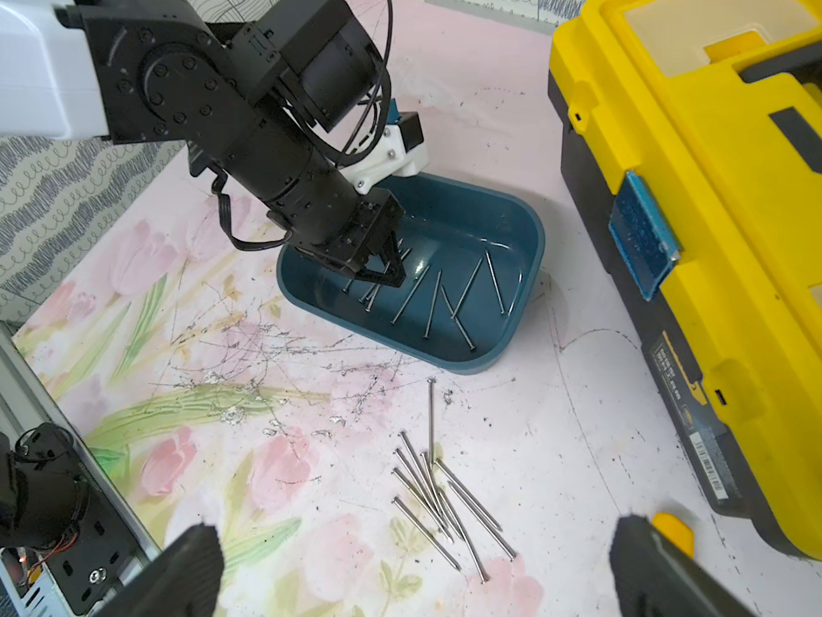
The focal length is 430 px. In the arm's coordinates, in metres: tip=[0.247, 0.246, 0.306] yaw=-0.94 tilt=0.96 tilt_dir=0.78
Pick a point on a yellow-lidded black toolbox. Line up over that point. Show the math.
Yellow-lidded black toolbox: pixel (798, 186)
Spot straight below the gripper: (488, 540)
Gap right in the image ≈ 0.180 m
Gap up in the image ≈ 0.156 m
Image right, in the arm's axes = (cos(yaw), sin(yaw)) = (cos(-0.94), sin(-0.94)) = (0.590, -0.808)
Image up, in the arm's axes = (-sin(yaw), cos(yaw)) = (0.808, 0.590)
Move = gap right · image right + gap up · image up = 0.180 · (0.590, -0.808) + 0.156 · (0.808, 0.590) = (0.232, -0.053) m
Goal = tip + move = (0.247, 0.246) + (0.232, -0.053) = (0.479, 0.193) m
Length of the move = √(0.232² + (-0.053)²) = 0.238 m
Already lined up (within 0.02 m)? 0.238 ≥ 0.02, so no
